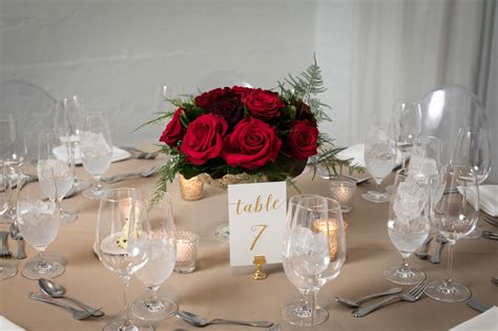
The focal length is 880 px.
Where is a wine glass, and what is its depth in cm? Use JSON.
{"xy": [454, 225], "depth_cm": 149.5}
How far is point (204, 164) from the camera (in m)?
1.574
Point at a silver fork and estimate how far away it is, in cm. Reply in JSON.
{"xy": [386, 302], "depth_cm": 141.4}
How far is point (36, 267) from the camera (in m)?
1.514
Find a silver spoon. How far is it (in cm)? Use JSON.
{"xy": [367, 297], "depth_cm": 141.8}
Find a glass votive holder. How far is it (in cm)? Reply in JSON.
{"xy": [186, 251], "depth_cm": 149.9}
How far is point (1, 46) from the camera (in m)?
2.758
